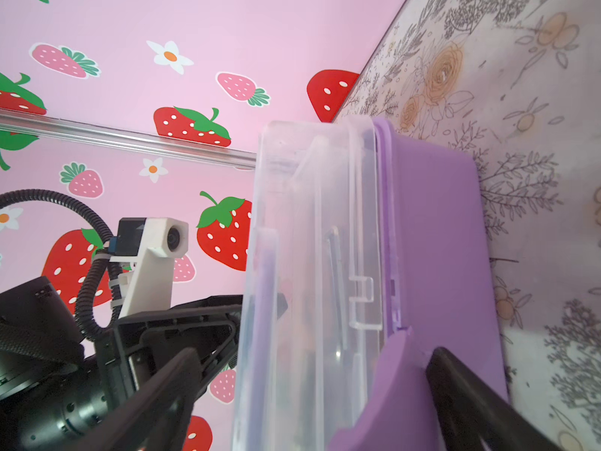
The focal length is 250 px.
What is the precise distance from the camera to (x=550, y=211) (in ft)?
0.37

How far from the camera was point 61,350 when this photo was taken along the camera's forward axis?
0.20 m

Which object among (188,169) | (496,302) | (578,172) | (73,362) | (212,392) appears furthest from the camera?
(188,169)

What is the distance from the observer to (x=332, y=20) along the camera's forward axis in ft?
1.05

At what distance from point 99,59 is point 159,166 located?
0.866ft

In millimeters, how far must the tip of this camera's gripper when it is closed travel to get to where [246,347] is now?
31

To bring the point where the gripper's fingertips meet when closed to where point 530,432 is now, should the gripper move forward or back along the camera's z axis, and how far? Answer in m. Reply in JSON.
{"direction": "back", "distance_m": 0.039}

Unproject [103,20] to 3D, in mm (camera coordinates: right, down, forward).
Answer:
(-272, -266, 359)

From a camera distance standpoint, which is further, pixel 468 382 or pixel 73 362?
pixel 73 362

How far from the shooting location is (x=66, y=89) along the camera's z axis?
50.3cm

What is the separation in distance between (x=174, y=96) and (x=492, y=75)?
52.8cm

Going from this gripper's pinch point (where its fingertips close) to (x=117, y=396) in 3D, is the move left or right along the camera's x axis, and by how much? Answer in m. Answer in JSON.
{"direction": "left", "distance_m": 0.112}

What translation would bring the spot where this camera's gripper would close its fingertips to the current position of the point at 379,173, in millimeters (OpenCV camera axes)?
(36, -74, 31)

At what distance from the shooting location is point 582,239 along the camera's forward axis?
0.10m

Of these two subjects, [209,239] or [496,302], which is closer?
[496,302]

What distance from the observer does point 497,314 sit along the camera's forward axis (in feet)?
0.44

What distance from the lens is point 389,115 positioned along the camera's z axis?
0.27 meters

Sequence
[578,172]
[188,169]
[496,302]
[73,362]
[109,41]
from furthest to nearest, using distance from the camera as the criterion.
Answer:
[188,169], [109,41], [73,362], [496,302], [578,172]

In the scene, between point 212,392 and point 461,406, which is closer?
point 461,406

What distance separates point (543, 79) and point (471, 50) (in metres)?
0.06

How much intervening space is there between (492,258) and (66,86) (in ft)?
2.33

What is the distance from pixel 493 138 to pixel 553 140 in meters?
0.03

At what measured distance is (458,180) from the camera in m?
0.14

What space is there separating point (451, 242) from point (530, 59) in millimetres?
101

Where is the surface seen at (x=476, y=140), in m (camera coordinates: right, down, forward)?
(0.114, -0.051, 0.156)

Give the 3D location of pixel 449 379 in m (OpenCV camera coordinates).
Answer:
(0.047, 0.046, 0.078)

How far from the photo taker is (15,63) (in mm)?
452
